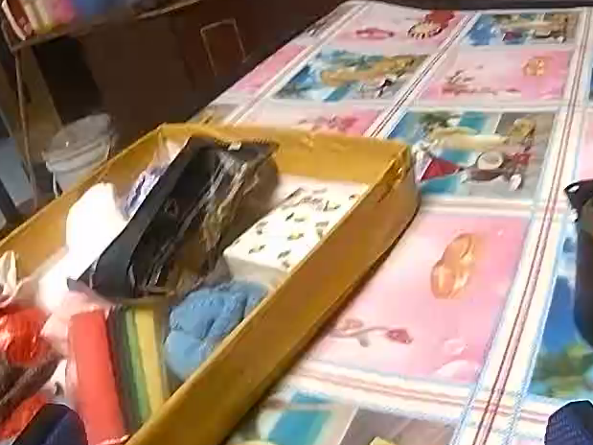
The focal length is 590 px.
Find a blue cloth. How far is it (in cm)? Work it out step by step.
Position in the image: (208, 314)
Opposite edges: (164, 361), (238, 281)
Size in pixels = √((238 − 164)² + (361 − 281)²) = 109 px
Actual size ≈ 5.4 cm
Depth = focal length × actual size / size in pixels = 590 × 5.4 / 109 = 29.2 cm
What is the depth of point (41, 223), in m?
0.410
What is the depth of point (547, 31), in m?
0.613
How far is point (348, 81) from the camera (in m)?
0.603
